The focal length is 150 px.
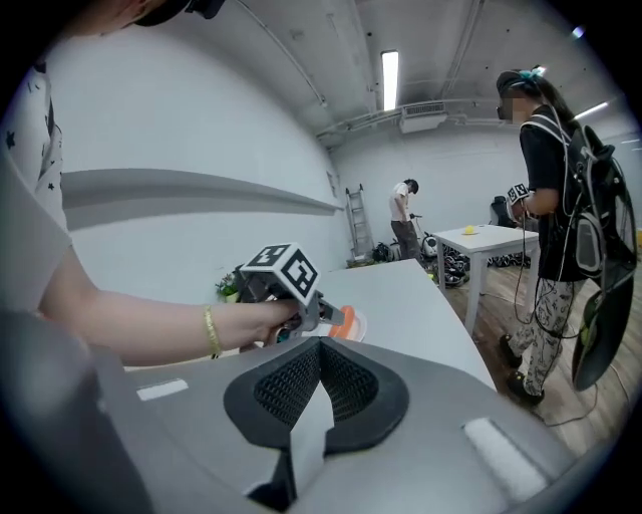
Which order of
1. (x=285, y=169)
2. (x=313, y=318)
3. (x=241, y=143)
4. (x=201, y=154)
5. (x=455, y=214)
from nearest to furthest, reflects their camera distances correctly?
(x=313, y=318) → (x=201, y=154) → (x=241, y=143) → (x=285, y=169) → (x=455, y=214)

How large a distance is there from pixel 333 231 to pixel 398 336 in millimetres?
2503

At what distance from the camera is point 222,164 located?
0.71 m

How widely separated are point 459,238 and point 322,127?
10.169ft

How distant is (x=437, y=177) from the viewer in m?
2.70

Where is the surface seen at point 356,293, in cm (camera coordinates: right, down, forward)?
(13.8, 14.3, 58.3)

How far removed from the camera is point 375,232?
3420 mm

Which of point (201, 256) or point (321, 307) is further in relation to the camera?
point (201, 256)

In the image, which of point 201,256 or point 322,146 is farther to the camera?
point 322,146

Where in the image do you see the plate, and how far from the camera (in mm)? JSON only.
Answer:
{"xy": [356, 326], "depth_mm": 374}

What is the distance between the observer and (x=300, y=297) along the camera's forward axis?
0.20 meters

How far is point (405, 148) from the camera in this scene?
2.83 meters

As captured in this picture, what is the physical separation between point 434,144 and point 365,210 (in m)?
2.39

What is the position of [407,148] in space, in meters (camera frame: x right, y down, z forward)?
(2.015, -2.564, 2.817)

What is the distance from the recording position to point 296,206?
5.563ft

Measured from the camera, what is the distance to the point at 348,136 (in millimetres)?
3035

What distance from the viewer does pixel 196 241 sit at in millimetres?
661

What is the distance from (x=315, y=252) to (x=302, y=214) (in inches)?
19.88
